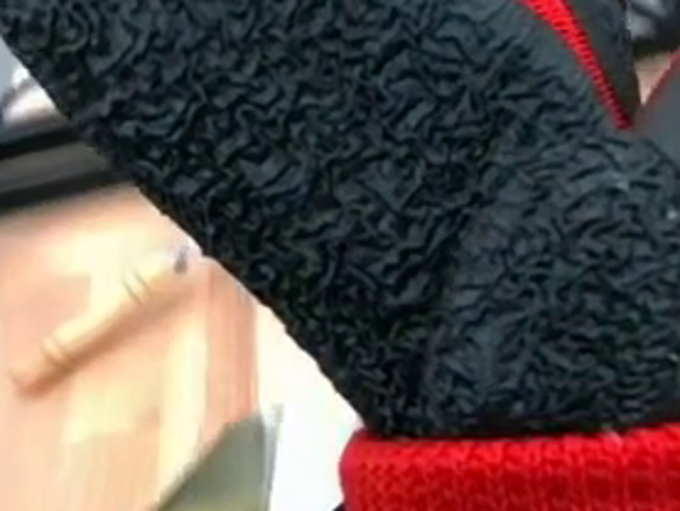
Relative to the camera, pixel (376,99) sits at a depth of 62 millimeters.
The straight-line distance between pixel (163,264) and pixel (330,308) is 387 millimeters.
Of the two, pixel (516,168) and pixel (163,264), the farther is pixel (163,264).
